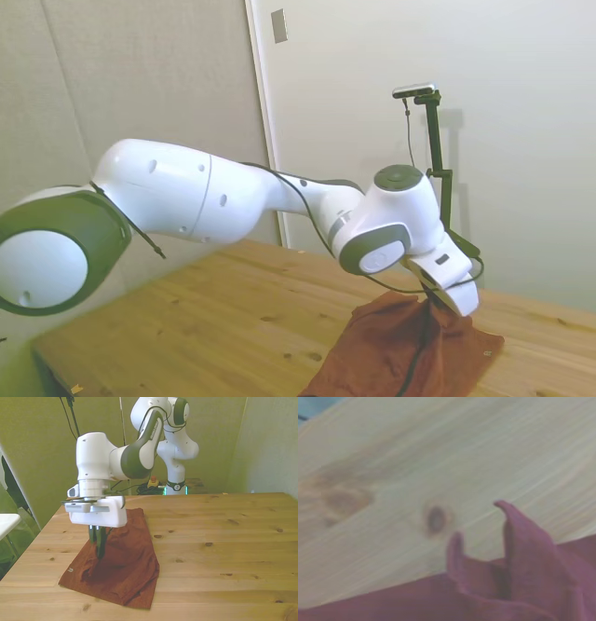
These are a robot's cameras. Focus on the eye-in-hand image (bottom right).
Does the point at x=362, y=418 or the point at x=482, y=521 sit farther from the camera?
point at x=362, y=418
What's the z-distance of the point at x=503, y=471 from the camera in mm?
279
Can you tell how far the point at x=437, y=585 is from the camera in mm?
251
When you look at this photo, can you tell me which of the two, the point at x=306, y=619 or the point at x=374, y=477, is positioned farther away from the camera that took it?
point at x=374, y=477
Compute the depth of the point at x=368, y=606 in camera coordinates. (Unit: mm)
252
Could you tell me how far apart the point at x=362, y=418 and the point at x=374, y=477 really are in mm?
50
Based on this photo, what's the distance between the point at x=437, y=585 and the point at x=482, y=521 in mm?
46
